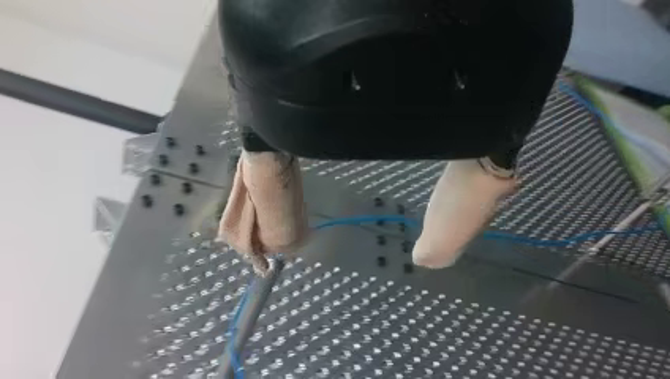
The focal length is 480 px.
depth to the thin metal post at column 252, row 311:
29.4 cm
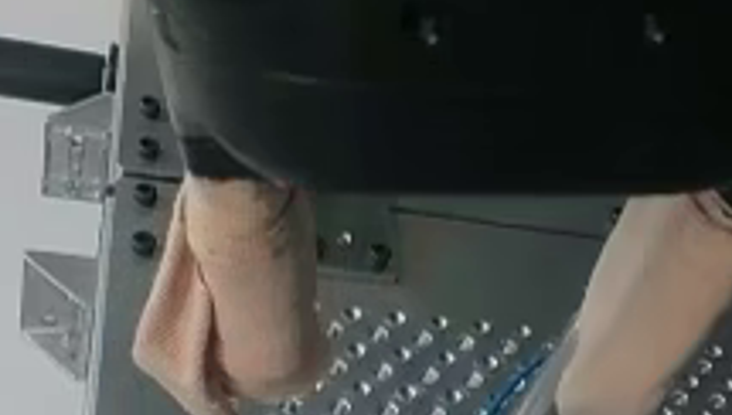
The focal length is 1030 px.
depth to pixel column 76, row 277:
43.8 cm
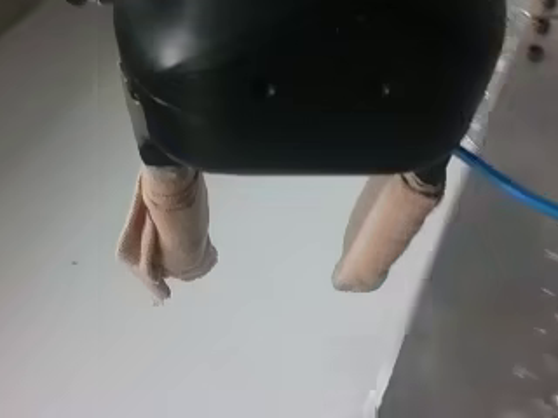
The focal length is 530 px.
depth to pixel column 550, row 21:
36.4 cm
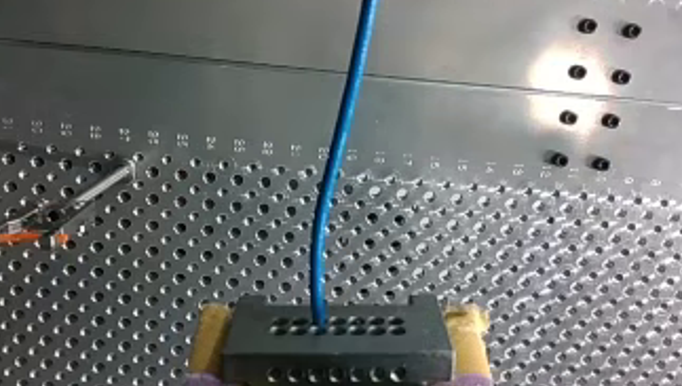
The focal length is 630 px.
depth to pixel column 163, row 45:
43.2 cm
